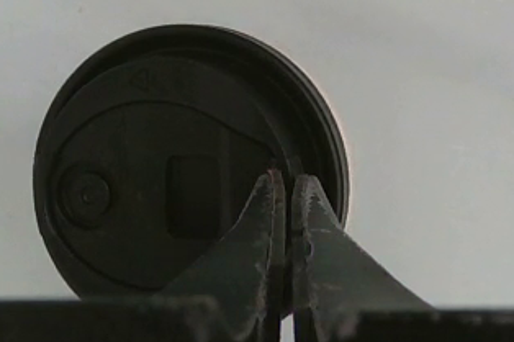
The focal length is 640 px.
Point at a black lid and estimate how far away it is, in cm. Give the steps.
Location: (162, 131)
Opposite edges: (35, 202), (320, 96)
Size in pixels = sqrt((320 - 35)^2 + (202 - 96)^2) = 304 px
Actual size: about 8.1 cm
Distance from the camera = focal length * actual size / size in pixels = 640 * 8.1 / 304 = 17.1 cm
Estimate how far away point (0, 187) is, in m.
0.29
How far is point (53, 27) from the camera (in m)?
0.28
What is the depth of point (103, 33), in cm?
28.1
